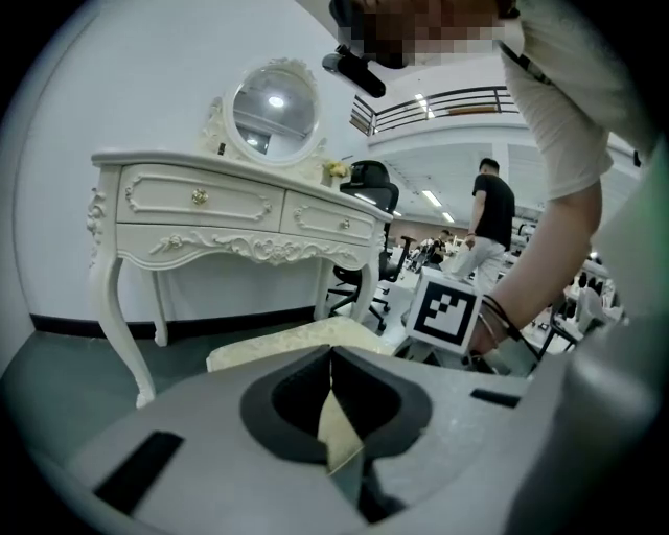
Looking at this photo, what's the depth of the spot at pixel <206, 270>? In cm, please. 63.5
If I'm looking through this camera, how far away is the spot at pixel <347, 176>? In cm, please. 85.6
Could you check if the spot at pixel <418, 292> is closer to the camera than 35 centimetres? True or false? true
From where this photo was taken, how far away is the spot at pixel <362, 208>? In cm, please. 52.5
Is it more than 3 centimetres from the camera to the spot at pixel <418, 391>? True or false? true
